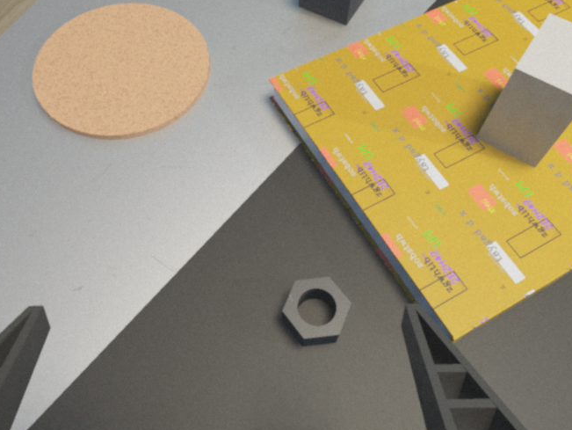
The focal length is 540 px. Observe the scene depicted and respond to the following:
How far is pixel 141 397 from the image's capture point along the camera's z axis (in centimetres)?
22.2

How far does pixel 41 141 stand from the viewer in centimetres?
28.1

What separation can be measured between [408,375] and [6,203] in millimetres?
206

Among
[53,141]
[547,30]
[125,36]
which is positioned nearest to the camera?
[547,30]

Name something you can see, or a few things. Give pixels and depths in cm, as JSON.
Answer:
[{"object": "coaster", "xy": [121, 71], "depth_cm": 30.0}, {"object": "block", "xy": [543, 91], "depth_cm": 22.6}, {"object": "book", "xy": [431, 161], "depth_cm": 26.2}, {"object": "nut", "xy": [322, 294], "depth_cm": 23.7}]

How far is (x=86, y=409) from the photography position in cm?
22.0

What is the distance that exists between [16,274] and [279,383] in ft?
0.429

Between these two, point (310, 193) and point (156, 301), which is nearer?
point (156, 301)

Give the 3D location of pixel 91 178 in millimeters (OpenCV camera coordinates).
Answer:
(-98, -18, 271)

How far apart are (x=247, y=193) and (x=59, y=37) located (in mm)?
151

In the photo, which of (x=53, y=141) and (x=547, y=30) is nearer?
(x=547, y=30)

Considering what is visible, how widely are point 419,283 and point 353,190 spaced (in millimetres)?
53

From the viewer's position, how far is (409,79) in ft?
0.937

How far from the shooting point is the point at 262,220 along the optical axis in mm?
262

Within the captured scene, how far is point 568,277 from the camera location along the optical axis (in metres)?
0.252

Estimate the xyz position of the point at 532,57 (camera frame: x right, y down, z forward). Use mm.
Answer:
(104, -66, 228)

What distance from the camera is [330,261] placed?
0.253m

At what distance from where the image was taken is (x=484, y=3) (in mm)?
314
